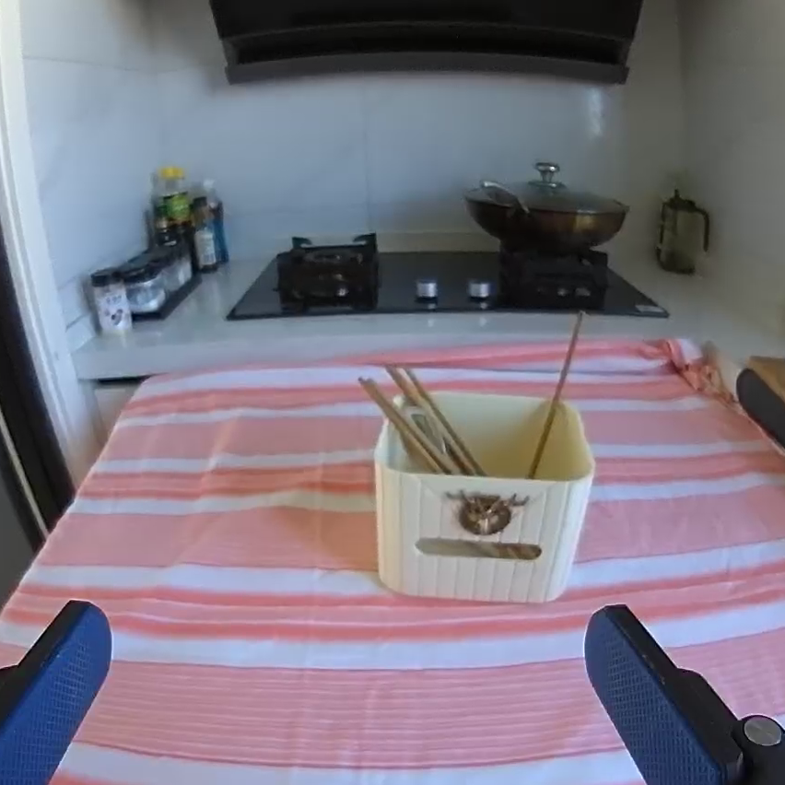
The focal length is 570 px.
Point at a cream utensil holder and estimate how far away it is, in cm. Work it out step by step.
Pixel: (499, 536)
Edges: (376, 491), (587, 504)
Apparent span = √((587 - 376)² + (504 - 491)²) = 211 px
Actual span ≈ 15.4 cm
Distance from the camera = focal length × actual span / apparent span = 570 × 15.4 / 211 = 41.6 cm
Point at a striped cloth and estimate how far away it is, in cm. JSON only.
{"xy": [310, 769], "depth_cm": 32.4}
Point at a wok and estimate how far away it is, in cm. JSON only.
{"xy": [545, 216], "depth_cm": 85.3}
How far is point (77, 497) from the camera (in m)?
0.600
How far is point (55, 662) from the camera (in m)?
0.086
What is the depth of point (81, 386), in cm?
86.8
